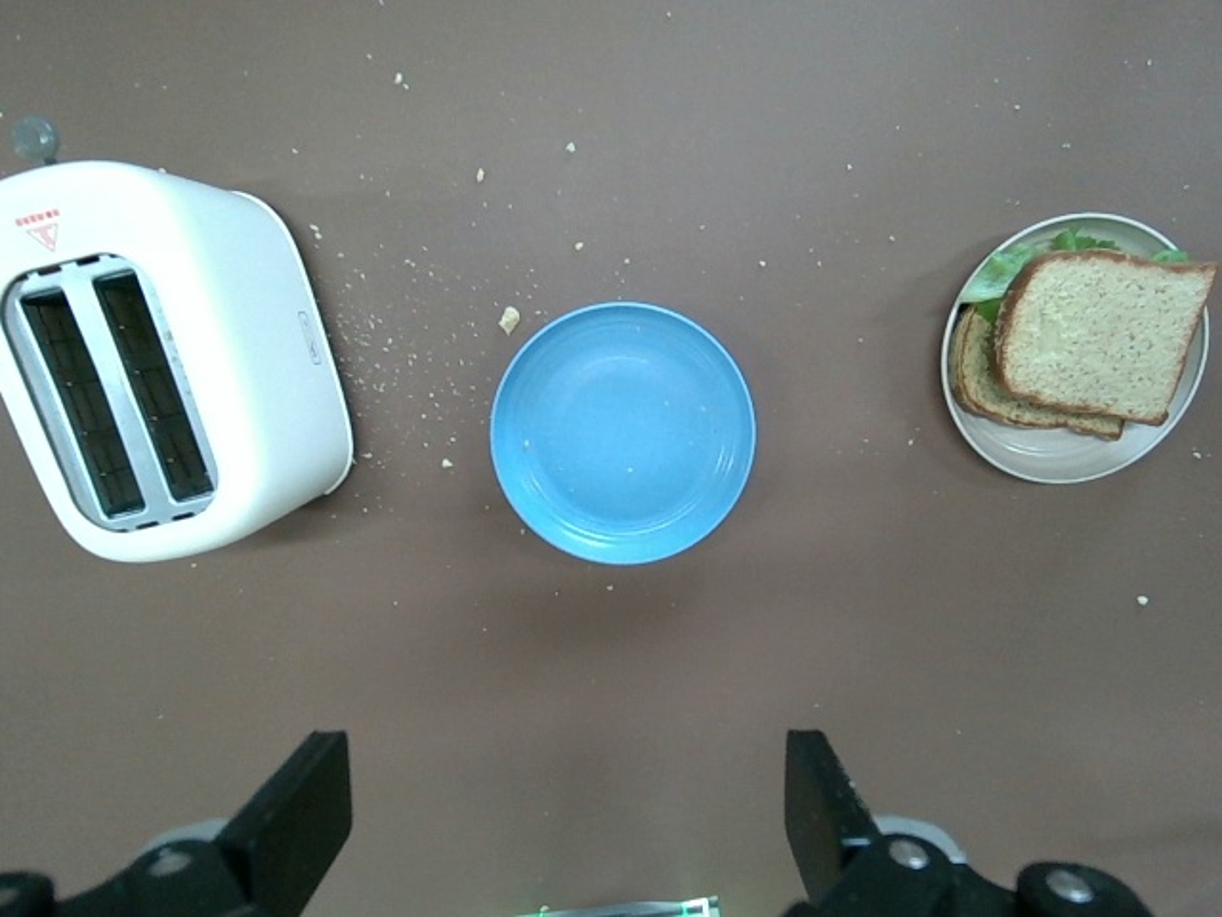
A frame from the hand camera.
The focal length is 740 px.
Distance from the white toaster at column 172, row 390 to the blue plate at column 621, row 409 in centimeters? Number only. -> 29.6
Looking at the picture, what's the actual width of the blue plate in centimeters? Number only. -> 19.7
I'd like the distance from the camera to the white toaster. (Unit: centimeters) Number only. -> 43.0
